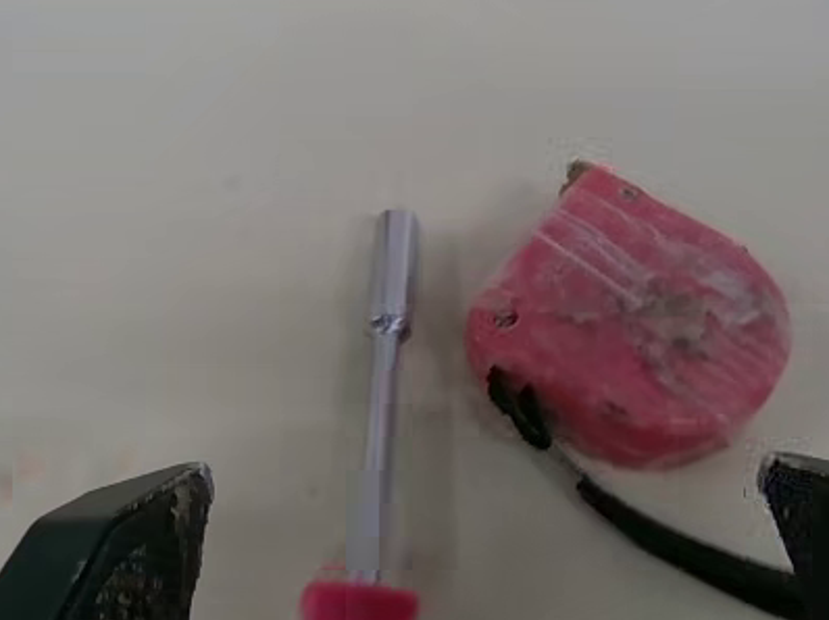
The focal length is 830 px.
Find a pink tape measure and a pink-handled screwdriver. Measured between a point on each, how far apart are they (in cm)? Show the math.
Pink tape measure: pixel (630, 342), depth: about 15.5 cm
Pink-handled screwdriver: pixel (367, 550), depth: about 13.8 cm
Gap across the image: about 6.0 cm
Depth gap = 15.5 - 13.8 = 1.7 cm
Straight-line distance = sqrt(gap across the image^2 + depth gap^2) = sqrt(6.0^2 + 1.7^2) = 6.2 cm
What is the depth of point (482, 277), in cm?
18.2
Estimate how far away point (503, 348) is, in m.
0.157
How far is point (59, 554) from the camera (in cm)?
7.0
